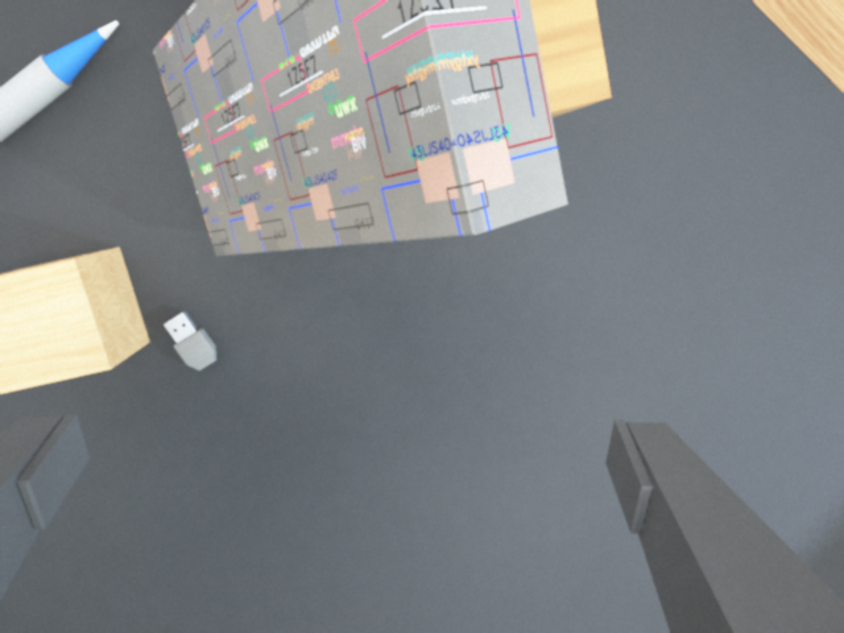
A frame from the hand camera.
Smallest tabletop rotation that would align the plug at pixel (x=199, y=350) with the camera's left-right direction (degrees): 59
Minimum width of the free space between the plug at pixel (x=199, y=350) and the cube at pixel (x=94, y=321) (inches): 0.5
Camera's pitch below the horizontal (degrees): 78
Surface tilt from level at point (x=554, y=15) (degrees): 0
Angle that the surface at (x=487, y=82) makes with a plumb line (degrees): 57
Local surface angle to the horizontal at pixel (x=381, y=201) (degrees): 57
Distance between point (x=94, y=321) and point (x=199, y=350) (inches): 2.4
